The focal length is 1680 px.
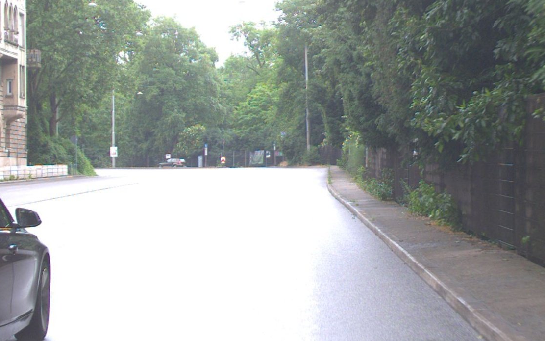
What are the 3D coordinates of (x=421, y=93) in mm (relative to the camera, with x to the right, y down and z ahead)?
(2229, -1137, 25031)

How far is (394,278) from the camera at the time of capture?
19644 millimetres

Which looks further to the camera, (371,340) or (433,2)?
(433,2)

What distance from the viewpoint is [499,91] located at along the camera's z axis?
74.9 ft

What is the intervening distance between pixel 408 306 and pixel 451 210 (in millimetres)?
12280

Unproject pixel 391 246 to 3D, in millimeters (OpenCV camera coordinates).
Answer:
(1866, 1175, 26262)

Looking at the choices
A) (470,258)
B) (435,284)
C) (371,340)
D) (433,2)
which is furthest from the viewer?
(433,2)

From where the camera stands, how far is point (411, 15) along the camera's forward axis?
23163mm

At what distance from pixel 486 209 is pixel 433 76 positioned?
3.14 metres

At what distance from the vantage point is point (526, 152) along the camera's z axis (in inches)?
831

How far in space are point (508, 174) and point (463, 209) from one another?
4.68 metres

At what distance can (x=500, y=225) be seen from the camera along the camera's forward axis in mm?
23625

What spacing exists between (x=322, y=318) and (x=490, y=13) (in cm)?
884

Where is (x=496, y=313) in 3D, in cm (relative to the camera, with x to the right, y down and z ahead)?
(191, 121, 1431)

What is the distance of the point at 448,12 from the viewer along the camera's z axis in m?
20.4

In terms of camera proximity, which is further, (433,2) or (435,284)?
(433,2)

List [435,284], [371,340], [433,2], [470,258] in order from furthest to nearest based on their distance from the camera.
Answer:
[433,2]
[470,258]
[435,284]
[371,340]

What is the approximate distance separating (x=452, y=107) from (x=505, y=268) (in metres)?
3.49

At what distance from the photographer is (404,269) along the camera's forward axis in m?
21.2

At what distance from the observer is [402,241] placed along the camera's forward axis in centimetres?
2643

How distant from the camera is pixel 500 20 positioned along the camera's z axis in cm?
2348

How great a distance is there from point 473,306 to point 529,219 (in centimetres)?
557

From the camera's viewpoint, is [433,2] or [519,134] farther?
[433,2]
